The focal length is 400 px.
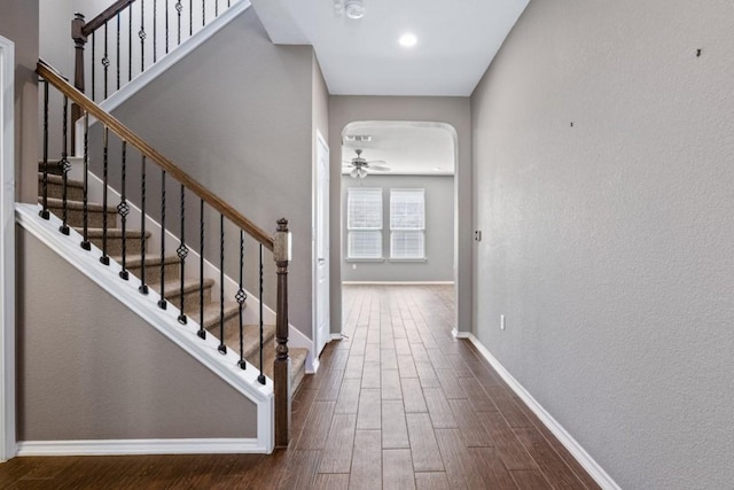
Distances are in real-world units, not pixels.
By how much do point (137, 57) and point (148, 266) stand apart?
2.57 metres

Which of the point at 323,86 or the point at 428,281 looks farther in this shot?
the point at 428,281

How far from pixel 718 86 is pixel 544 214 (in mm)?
1311

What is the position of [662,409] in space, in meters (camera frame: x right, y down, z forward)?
(1.08, 0.60, 1.45)

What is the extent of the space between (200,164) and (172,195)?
353 millimetres

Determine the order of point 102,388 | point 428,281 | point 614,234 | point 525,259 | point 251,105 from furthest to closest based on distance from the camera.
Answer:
point 428,281 → point 251,105 → point 525,259 → point 102,388 → point 614,234

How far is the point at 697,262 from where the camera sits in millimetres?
1294

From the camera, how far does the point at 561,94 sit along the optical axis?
2242mm

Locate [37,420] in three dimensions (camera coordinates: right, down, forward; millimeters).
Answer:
(-1701, 905, 2051)

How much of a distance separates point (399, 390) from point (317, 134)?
7.38 feet

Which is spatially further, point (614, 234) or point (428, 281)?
point (428, 281)

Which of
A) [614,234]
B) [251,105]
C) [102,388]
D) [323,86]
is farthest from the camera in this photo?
[323,86]

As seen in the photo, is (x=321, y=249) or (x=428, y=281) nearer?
(x=321, y=249)

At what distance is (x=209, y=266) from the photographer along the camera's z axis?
3398 mm

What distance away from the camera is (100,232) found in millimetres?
2492

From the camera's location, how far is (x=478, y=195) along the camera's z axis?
4168 millimetres

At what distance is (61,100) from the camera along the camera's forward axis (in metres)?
3.89

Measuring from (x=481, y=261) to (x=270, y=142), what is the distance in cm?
235

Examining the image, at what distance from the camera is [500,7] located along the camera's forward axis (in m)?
2.78

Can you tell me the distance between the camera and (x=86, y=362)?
206cm

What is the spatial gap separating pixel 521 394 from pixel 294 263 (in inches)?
79.6

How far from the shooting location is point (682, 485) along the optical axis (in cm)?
136

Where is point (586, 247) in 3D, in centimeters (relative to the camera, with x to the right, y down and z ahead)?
(109, 1, 198)
